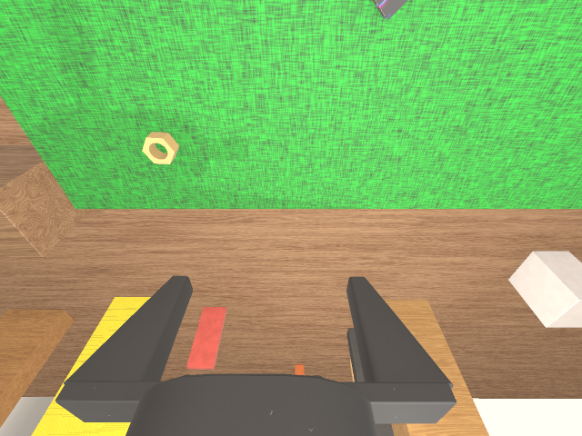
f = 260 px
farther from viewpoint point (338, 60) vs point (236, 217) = point (236, 217)
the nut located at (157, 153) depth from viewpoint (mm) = 312
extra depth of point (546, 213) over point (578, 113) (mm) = 1292
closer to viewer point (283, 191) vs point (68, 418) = point (283, 191)
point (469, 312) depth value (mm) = 2283
